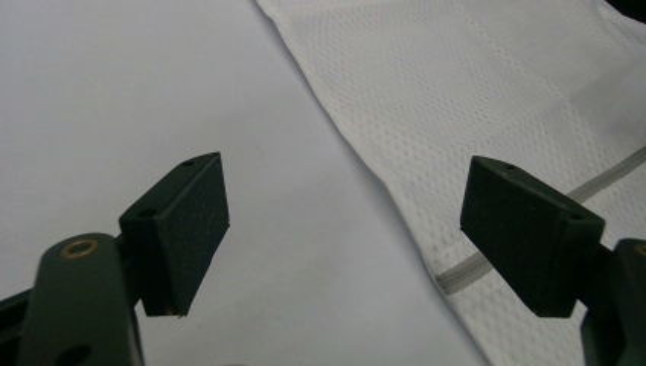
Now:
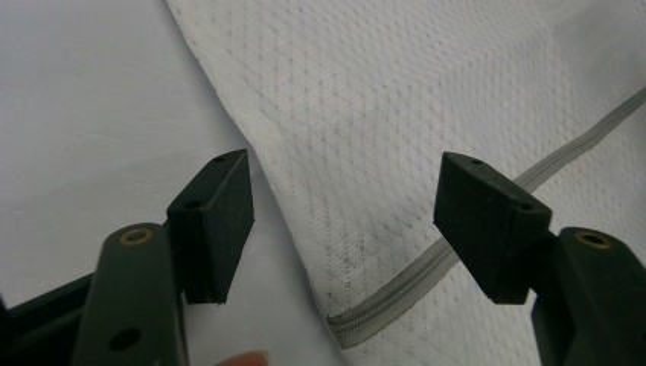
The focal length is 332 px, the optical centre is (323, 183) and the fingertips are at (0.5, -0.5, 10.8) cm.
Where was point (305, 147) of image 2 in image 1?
[410, 183]
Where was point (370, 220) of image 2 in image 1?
[449, 227]
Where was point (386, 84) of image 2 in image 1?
[453, 145]
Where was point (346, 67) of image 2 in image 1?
[427, 137]
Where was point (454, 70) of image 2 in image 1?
[497, 132]
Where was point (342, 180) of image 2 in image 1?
[434, 200]
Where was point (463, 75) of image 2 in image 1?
[504, 135]
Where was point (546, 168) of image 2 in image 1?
[583, 192]
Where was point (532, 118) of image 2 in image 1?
[563, 158]
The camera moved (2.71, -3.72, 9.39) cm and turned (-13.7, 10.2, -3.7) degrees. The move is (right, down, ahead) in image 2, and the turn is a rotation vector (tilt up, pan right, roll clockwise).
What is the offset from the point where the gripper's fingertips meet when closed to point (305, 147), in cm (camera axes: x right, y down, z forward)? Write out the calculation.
Match in image 1: (410, 183)
Lens distortion: small
Corrected for the turn = (410, 183) rotated by (13.7, -10.2, 3.7) degrees = (353, 107)
Shift in x = 353 - 305 = 48 px
Pixels from centre = 353 - 323 = 30 px
Depth = (focal length * move right - pixels from centre * move ahead) / shift = (332 * 2.71 - 30 * 9.39) / 48 = (899.72 - 281.7) / 48 = 618.02 / 48 = 12.9 cm
Right of the camera = (x - centre x) * depth / focal length = (305 - 323) * 12.9 / 332 = -0.7 cm
Down from the camera = (y - centre y) * depth / focal length = (147 - 183) * 12.9 / 332 = -1.4 cm
Offset = (right, down, depth) - fingertips = (-0.7, -1.4, 12.9) - (0.5, -0.5, 10.8) = (-1.2, -0.9, 2.1) cm
Is that point where the fingertips would close? no
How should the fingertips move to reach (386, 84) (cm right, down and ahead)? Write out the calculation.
Match in image 1: (453, 145)
Lens distortion: small, but there's too little parallax to triangulate reliably
Depth by eye ~ 15.3 cm
Right of the camera = (x - centre x) * depth / focal length = (386 - 323) * 15.3 / 332 = 2.9 cm
Down from the camera = (y - centre y) * depth / focal length = (84 - 183) * 15.3 / 332 = -4.6 cm
Offset = (right, down, depth) - fingertips = (2.9, -4.6, 15.3) - (0.5, -0.5, 10.8) = (2.4, -4.1, 4.5) cm
Is that point where the fingertips would close? no
